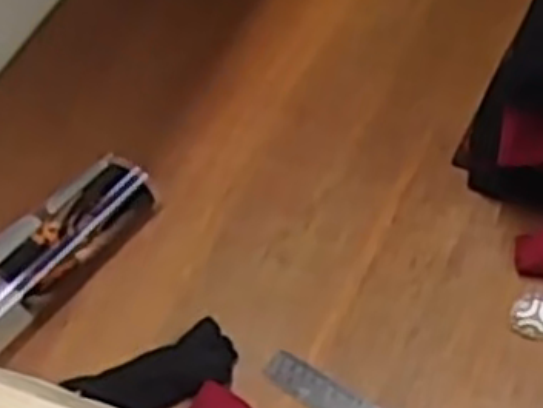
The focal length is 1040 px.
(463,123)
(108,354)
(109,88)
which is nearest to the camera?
(108,354)

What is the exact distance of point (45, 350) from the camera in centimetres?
84.9

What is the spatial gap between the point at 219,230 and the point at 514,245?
0.247 meters

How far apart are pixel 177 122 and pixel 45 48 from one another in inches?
7.29

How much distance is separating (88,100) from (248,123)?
158 mm

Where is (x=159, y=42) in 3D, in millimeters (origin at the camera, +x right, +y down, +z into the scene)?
(-108, -159, 1053)

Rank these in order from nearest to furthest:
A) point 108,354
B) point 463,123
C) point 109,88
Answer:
1. point 108,354
2. point 463,123
3. point 109,88

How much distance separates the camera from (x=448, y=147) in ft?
2.948

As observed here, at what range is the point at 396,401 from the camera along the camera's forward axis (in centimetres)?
76.8

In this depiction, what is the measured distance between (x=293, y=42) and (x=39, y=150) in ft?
0.835

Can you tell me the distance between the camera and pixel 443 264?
83.1 cm

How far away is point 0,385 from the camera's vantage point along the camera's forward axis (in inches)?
25.26

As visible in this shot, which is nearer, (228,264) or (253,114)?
(228,264)

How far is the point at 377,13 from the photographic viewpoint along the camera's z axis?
3.402ft

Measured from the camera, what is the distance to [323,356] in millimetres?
796

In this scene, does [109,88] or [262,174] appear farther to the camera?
[109,88]

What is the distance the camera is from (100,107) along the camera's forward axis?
1012 millimetres

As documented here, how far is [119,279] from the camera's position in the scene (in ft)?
2.823

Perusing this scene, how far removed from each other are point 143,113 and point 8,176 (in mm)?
129

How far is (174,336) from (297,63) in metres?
0.314

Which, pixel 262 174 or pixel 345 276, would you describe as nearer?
pixel 345 276

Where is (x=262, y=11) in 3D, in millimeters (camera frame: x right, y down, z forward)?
(-8, -191, 1049)

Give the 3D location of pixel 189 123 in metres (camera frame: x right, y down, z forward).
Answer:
(-0.073, -0.074, 0.982)
